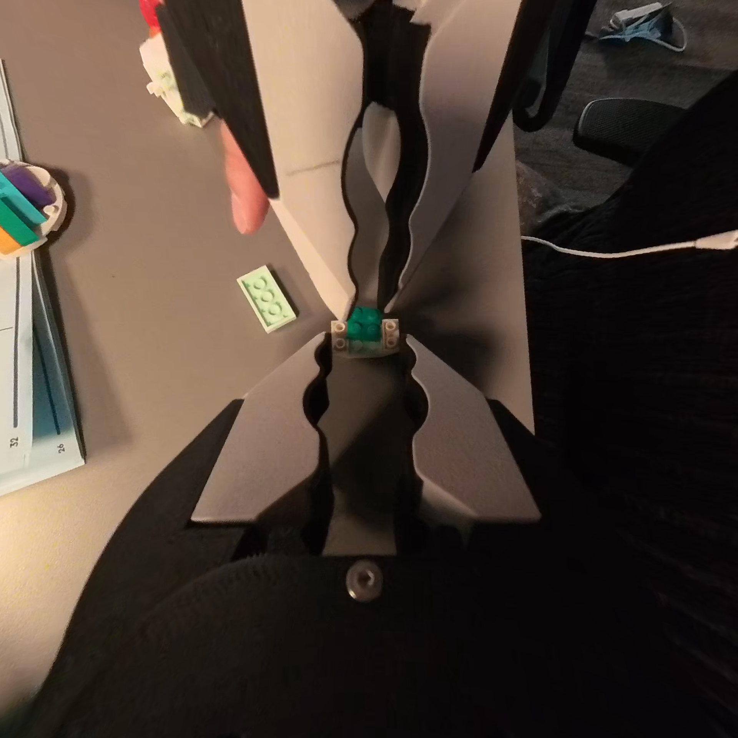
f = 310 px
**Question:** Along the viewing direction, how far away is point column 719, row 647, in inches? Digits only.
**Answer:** 3.7

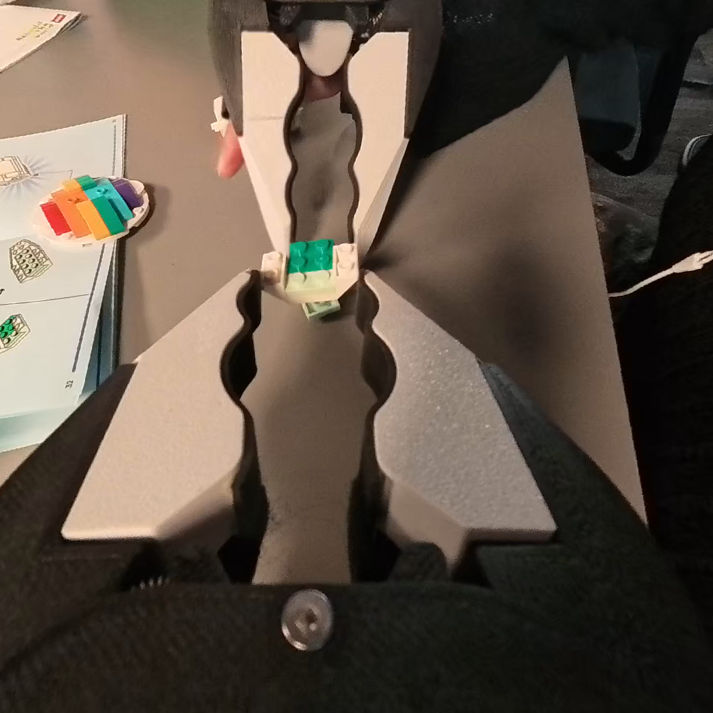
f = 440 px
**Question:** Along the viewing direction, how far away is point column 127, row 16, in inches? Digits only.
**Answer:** 15.3

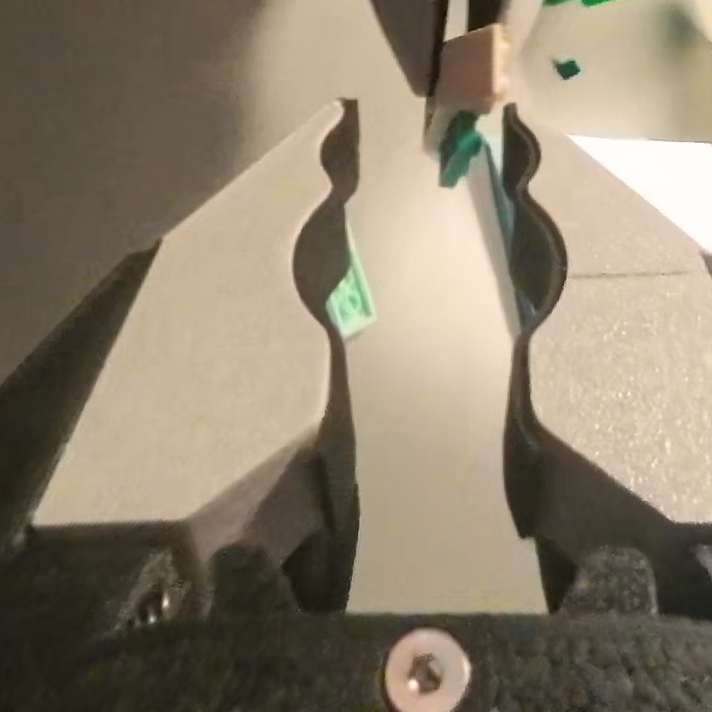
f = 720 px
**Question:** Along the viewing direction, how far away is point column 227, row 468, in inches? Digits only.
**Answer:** 2.9

